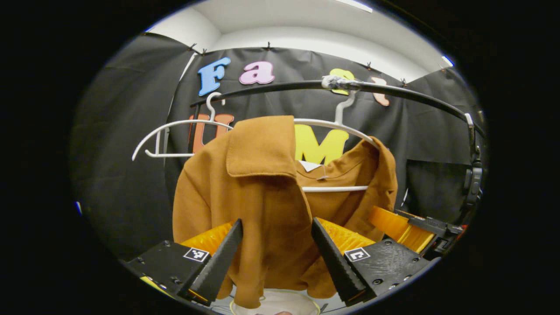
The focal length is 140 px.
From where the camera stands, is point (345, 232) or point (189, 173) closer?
point (345, 232)

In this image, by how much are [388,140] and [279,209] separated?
0.81 metres

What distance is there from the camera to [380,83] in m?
0.58

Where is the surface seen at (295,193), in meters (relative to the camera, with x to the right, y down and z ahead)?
(0.015, 0.036, 0.126)

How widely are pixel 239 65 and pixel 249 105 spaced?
1.171 ft

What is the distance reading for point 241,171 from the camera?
0.11 metres

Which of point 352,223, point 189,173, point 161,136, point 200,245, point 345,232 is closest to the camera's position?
point 200,245

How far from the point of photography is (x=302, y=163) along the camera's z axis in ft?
0.65

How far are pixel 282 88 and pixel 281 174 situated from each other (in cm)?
16.4

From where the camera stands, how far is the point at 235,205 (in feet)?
0.41

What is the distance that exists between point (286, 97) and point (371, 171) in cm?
64.6

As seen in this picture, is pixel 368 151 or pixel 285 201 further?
pixel 368 151

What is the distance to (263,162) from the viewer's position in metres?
0.11

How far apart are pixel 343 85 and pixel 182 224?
269 mm

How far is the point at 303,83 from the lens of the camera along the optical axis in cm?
17.3

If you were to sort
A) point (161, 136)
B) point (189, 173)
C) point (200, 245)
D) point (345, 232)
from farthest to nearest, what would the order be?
1. point (161, 136)
2. point (189, 173)
3. point (345, 232)
4. point (200, 245)

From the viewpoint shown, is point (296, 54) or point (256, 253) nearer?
point (256, 253)

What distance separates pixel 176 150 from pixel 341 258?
93.2 cm

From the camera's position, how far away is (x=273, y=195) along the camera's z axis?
0.426 ft

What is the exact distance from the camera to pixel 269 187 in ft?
0.41

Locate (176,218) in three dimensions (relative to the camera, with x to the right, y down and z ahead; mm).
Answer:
(-117, 75, 113)

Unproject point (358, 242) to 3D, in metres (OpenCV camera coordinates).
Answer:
(0.060, 0.071, 0.075)

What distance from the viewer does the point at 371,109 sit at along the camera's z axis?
0.61 metres
